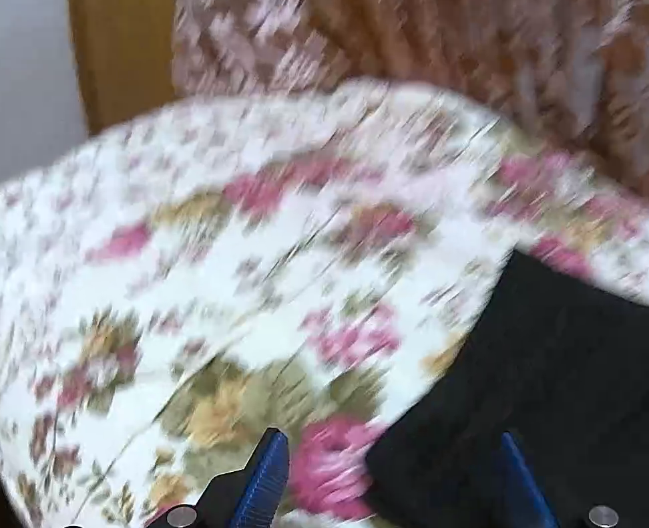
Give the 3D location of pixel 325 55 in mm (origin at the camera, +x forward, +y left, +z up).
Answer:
(571, 10, 317)

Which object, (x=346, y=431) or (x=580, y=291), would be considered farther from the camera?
(x=580, y=291)

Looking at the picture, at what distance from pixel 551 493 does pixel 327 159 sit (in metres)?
0.38

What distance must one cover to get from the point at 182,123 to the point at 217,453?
1.651ft

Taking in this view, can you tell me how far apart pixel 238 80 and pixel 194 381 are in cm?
52.5

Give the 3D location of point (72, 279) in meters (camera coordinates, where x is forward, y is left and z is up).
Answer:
(0.288, 0.204, -0.003)

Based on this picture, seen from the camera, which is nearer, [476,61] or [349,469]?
[349,469]

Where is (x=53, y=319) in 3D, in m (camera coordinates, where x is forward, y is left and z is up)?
(0.253, 0.201, -0.030)

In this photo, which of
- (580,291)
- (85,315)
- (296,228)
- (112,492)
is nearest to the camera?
(112,492)

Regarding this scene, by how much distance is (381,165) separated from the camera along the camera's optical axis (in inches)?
16.03

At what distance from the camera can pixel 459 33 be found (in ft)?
1.44

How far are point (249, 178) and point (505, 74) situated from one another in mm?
325

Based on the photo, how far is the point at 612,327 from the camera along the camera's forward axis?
0.673ft

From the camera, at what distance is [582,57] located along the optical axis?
35.4cm

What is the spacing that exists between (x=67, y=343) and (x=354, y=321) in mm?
193

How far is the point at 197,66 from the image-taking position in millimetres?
596

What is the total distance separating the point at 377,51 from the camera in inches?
20.73

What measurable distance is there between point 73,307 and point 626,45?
561 mm

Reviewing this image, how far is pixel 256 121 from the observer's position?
1.711ft

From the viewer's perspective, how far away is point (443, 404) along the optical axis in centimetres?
17.4

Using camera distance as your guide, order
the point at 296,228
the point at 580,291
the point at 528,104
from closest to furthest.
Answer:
the point at 580,291
the point at 296,228
the point at 528,104

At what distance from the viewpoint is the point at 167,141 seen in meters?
0.50

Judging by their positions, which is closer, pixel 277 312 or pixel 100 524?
pixel 100 524
